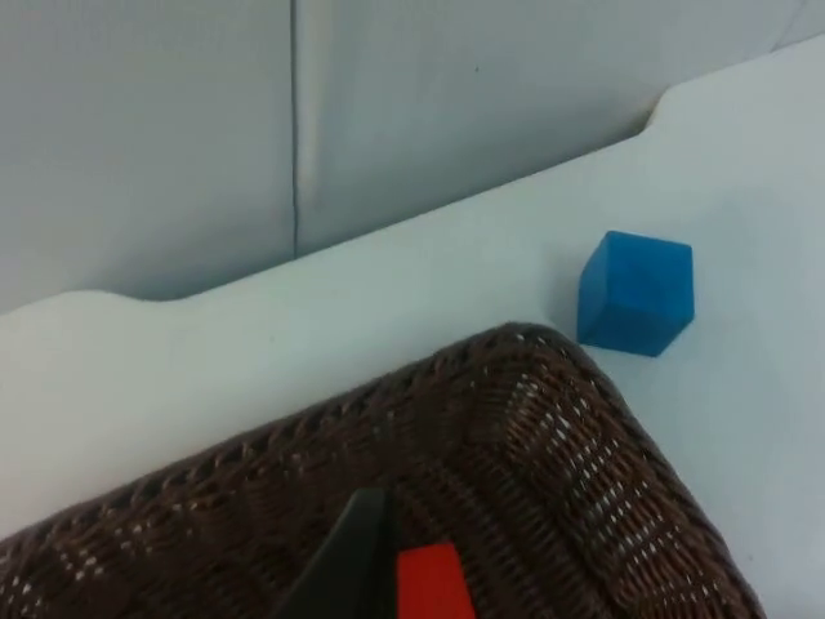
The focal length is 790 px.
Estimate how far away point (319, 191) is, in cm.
47.5
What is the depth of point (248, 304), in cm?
44.3
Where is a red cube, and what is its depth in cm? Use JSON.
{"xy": [432, 587], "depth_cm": 31.6}
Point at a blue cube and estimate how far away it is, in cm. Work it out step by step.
Position in the image: (637, 293)
Opposite edges: (578, 284), (694, 305)
Span in pixels = √((694 - 578)² + (305 - 284)²) = 118 px
Actual span ≈ 6.9 cm
Distance = focal length × actual span / span in pixels = 790 × 6.9 / 118 = 46.2 cm
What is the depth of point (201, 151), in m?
0.40
